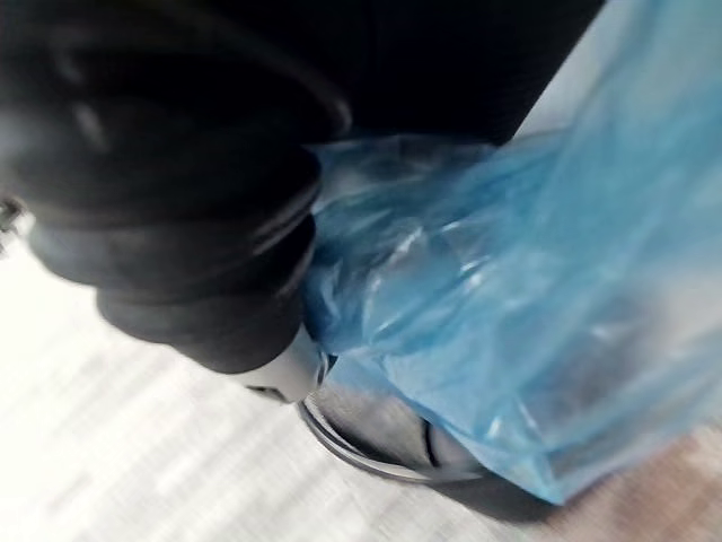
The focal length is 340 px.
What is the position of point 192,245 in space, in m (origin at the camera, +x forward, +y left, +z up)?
(0.091, 0.043, 0.010)

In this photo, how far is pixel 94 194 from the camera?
0.355 ft

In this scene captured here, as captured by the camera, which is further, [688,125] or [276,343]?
[688,125]

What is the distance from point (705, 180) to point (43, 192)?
0.251 m

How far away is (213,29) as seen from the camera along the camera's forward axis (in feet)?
0.267

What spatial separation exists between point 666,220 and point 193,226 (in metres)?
0.186

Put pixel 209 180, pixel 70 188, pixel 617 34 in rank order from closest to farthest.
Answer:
1. pixel 209 180
2. pixel 70 188
3. pixel 617 34

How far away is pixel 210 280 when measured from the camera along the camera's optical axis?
0.101 meters

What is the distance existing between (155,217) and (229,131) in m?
0.028

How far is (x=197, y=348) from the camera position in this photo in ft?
0.292

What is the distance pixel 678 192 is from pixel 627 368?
7.9cm

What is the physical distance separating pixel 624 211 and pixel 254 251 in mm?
157

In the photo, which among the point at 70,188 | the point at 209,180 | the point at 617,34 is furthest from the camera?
the point at 617,34

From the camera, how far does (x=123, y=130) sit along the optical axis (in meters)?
0.099

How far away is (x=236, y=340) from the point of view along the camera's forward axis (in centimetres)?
8.8

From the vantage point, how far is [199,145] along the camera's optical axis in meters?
0.081

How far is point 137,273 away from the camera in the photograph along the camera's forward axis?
96 mm

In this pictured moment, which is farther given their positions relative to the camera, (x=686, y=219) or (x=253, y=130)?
(x=686, y=219)

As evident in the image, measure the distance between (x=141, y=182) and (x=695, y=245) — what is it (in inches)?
8.58

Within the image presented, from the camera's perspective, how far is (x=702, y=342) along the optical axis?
5.85 inches

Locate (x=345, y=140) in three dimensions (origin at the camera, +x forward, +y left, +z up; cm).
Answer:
(12.4, 0.2, 5.2)

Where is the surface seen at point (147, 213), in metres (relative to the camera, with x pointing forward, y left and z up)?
(0.087, 0.052, 0.018)
